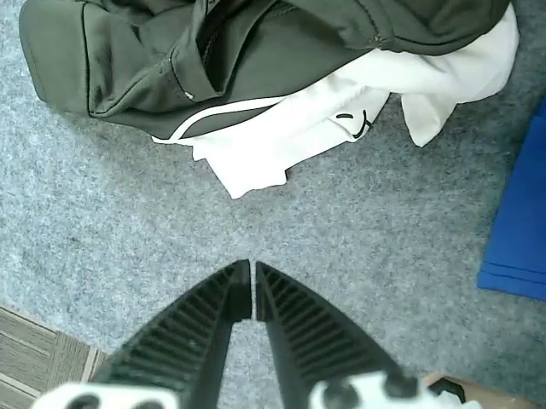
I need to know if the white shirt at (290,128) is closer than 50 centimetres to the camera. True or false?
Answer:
true
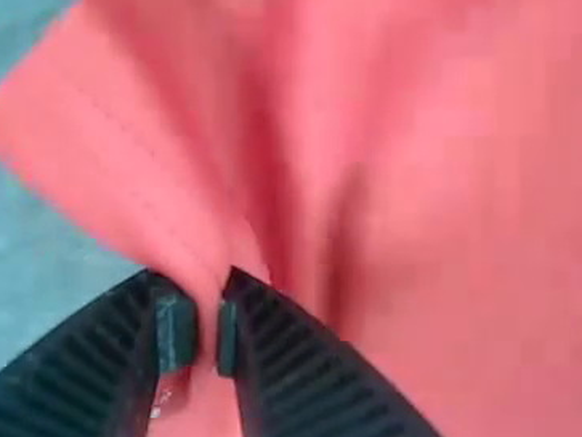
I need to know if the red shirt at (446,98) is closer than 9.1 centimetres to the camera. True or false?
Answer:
false
